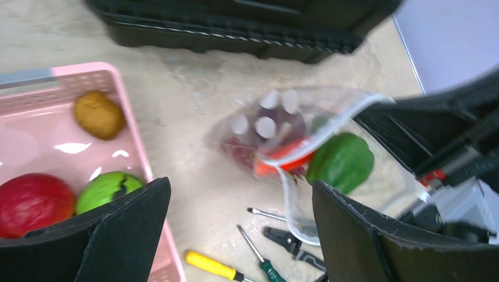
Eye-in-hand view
| side offset from the gripper to the green fruit at pixel [113, 184] | 15.7 cm left |
| side offset from the gripper to the green pepper at pixel [342, 161] | 12.5 cm right |
| side offset from the gripper to the red apple at pixel [37, 196] | 22.8 cm left |
| the green pepper at pixel [342, 161] forward offset from fingertips along the gripper's axis | 12.3 cm |
